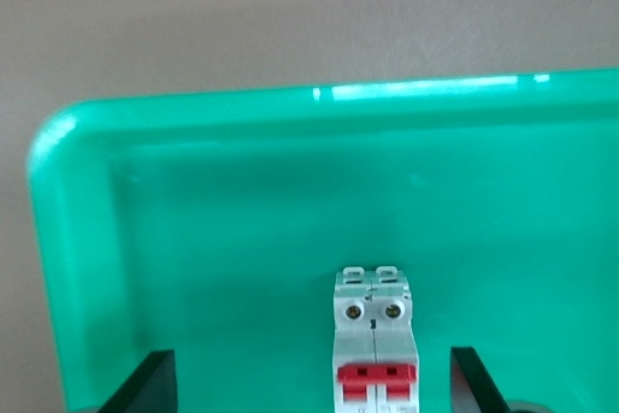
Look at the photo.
In the pointing direction, the distance still to close between the jaws and the breaker is 3.2 centimeters.
Compared with the fingertips, the breaker sits off to the side by 2.4 centimeters right.
